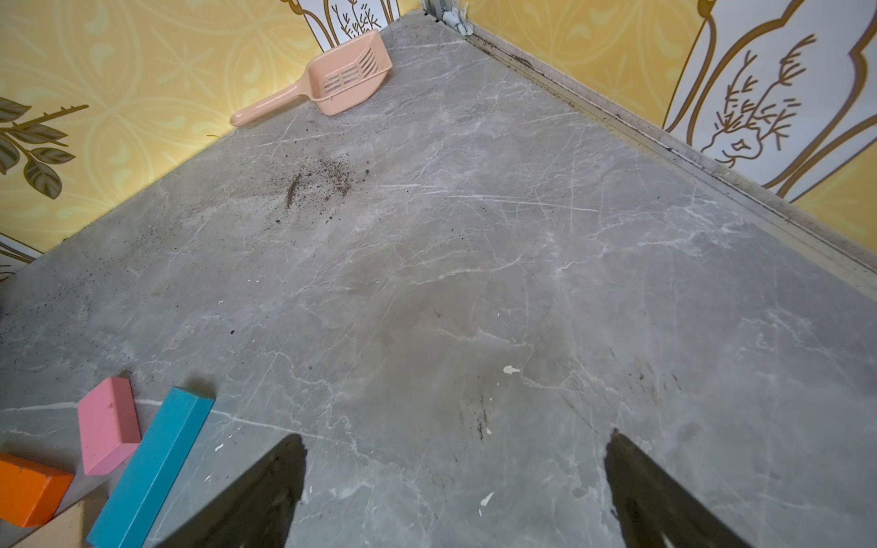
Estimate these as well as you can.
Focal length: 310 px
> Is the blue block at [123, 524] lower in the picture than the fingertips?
yes
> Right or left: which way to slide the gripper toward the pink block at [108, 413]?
left
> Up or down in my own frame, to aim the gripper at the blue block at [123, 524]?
down
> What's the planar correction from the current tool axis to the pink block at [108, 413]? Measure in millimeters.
left by 262 mm / down by 104 mm
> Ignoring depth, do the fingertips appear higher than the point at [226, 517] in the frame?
yes
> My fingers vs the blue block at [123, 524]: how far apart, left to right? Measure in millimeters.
left by 208 mm
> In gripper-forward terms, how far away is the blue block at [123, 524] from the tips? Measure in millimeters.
45 mm
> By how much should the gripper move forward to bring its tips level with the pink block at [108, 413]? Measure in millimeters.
102 mm
